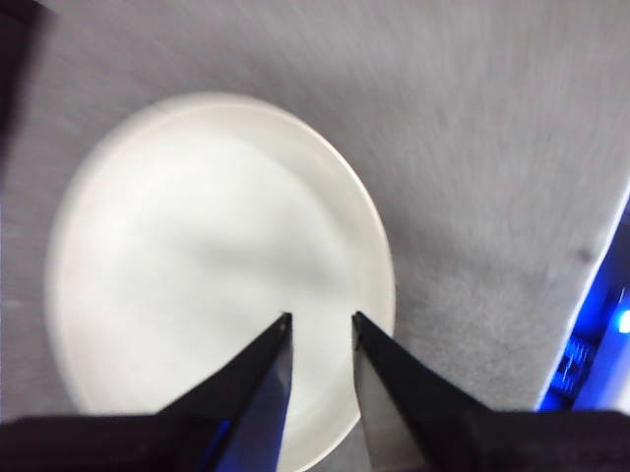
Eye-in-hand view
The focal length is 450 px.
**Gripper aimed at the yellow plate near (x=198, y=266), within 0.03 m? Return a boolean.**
False

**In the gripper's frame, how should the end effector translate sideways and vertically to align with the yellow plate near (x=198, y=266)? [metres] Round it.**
Left: 0.07 m; down: 0.04 m

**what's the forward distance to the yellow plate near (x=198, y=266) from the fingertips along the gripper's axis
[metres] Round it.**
0.12 m

